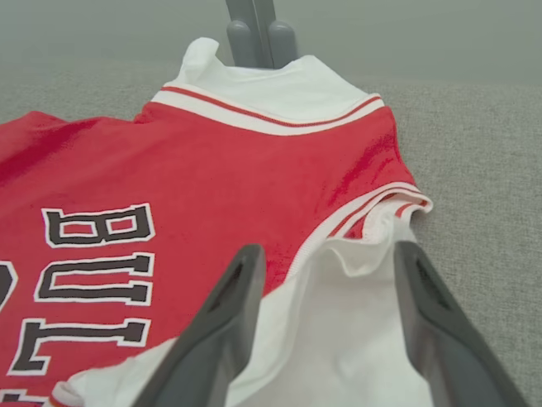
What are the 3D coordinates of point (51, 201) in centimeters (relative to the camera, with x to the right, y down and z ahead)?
(-12.9, -0.1, 25.4)

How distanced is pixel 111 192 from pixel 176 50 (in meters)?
0.523

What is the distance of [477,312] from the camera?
0.167 m

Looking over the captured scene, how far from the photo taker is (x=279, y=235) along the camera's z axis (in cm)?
21.0

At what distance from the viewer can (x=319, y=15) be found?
583mm

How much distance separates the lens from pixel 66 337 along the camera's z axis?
0.198 metres

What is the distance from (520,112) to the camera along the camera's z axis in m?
0.254

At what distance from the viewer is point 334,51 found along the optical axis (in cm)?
61.8

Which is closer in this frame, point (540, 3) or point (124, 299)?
point (124, 299)

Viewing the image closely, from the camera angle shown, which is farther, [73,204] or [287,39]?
[287,39]

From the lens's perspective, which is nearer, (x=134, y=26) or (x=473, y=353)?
(x=473, y=353)

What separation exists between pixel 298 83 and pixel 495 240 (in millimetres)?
179

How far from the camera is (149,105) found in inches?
11.14

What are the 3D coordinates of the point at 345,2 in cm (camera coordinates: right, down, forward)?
(10.3, -27.3, 55.8)

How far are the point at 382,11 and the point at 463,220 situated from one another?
44.4 cm

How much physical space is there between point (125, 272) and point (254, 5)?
50.8 cm

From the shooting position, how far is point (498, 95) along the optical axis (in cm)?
27.2
